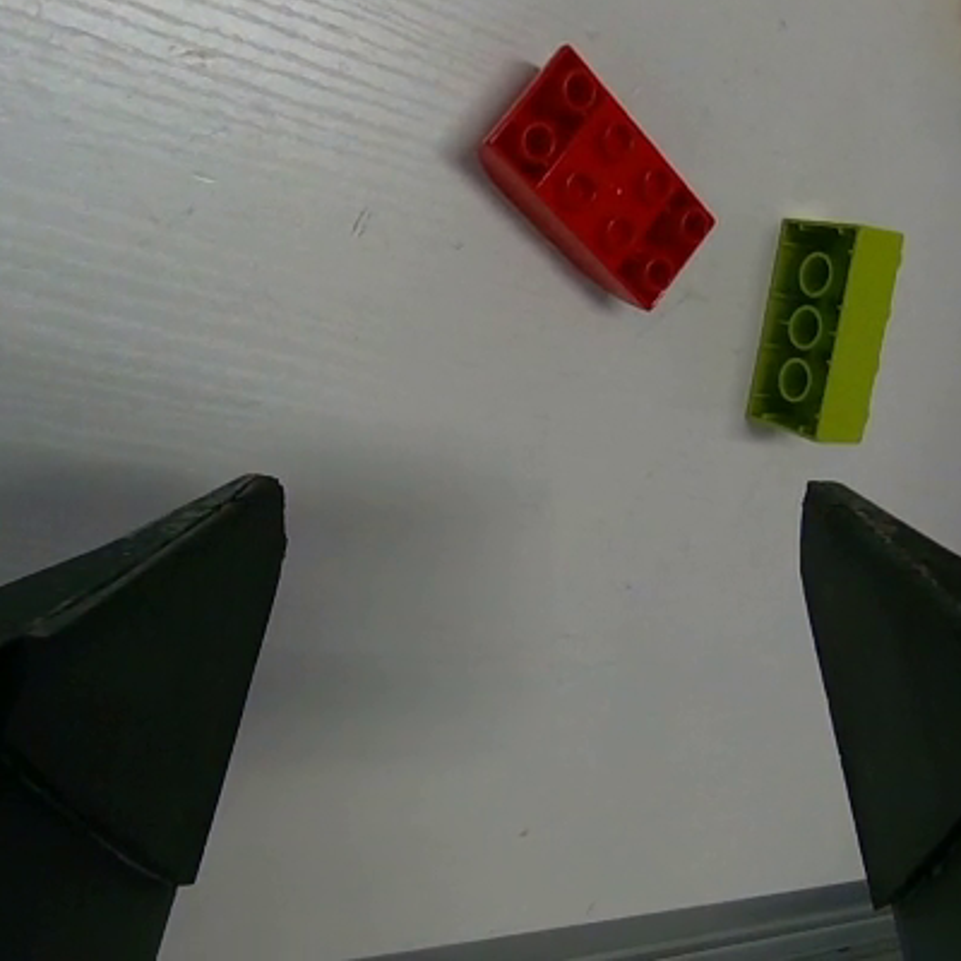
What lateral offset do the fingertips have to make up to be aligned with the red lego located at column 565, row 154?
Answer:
right: 0.3 cm
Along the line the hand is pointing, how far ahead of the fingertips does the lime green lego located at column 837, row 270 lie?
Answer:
around 12.2 cm
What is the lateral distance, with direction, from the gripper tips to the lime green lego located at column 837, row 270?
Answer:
right: 8.3 cm
